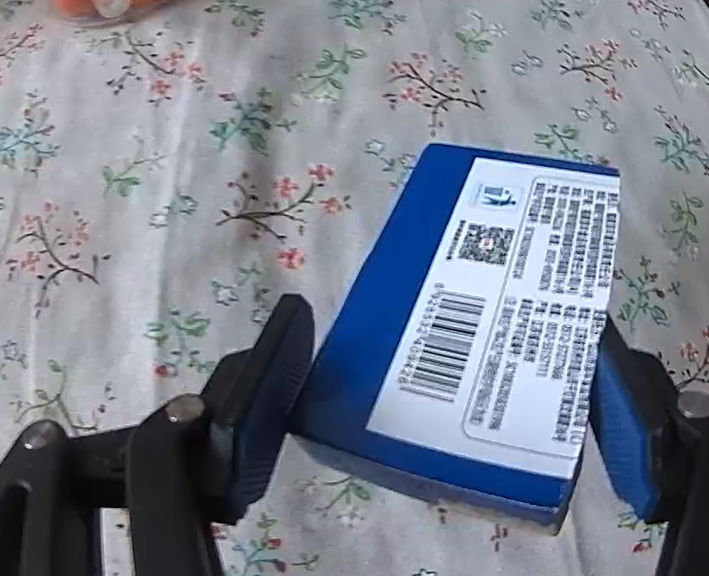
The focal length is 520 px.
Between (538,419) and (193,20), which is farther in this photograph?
(193,20)

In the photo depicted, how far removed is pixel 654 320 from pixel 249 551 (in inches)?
8.32

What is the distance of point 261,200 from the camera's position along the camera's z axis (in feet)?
0.770

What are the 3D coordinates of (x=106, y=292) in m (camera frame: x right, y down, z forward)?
(-0.110, 0.007, 0.213)

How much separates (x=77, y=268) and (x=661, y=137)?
32.6 cm

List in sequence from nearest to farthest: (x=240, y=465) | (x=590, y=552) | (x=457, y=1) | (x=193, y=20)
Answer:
(x=240, y=465) < (x=590, y=552) < (x=193, y=20) < (x=457, y=1)

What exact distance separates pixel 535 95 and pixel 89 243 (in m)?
0.249

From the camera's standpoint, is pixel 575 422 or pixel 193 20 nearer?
pixel 575 422

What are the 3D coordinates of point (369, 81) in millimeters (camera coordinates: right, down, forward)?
(7, -109, 262)

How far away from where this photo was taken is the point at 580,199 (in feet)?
0.383

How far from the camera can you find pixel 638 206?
0.249 metres

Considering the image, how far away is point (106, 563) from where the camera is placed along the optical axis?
175 mm

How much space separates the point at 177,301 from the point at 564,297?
6.37 inches

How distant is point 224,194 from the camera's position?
23.1 centimetres

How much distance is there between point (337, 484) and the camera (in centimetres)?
19.8

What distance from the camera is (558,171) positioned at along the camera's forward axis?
0.402 ft

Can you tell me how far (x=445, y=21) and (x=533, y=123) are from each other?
0.283 ft

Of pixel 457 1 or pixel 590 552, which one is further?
pixel 457 1

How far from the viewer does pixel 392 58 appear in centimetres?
26.8

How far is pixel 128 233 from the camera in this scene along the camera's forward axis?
0.728ft

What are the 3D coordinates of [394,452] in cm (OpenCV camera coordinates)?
(0.6, 3.1, 9.4)

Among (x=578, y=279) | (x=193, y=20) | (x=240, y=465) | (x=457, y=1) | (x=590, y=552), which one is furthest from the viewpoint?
(x=457, y=1)

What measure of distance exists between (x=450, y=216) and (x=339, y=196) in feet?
0.409
